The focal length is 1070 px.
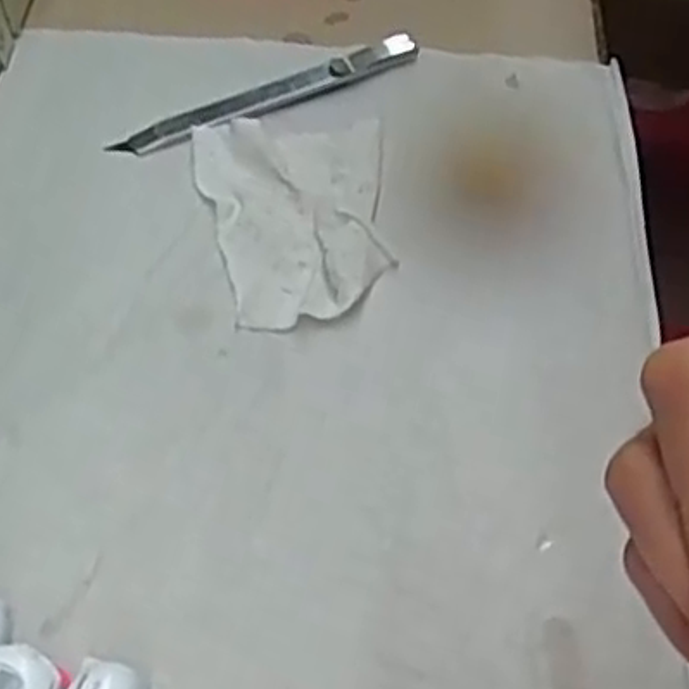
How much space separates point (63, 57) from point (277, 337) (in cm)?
18.0

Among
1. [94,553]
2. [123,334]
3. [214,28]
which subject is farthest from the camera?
[214,28]

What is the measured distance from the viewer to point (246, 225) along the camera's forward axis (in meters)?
0.396

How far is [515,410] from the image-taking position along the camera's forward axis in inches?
13.51

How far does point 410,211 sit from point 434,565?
13.7cm

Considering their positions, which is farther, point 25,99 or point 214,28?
point 214,28

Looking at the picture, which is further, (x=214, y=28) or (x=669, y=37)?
(x=669, y=37)

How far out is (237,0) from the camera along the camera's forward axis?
0.480 metres

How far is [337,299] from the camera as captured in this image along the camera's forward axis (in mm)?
367

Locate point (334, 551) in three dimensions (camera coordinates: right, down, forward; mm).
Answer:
(-3, 62, 320)

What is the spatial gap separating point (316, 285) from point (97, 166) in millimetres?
112

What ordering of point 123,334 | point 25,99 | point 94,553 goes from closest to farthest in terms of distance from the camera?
point 94,553
point 123,334
point 25,99

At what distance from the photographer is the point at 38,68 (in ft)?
1.465

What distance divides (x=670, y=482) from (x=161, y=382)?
8.45 inches

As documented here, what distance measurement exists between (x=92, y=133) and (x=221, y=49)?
2.72 inches

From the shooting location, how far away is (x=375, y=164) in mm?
406

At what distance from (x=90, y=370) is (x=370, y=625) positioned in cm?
13.0

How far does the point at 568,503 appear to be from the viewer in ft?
1.059

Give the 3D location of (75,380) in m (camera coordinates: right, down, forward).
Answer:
(-0.091, 0.012, 0.360)

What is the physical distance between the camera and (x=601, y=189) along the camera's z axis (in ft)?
1.310

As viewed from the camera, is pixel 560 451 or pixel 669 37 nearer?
pixel 560 451

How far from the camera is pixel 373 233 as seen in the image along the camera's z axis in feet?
1.255

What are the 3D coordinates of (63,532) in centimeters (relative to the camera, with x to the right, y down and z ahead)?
(-8.6, 5.8, 32.7)
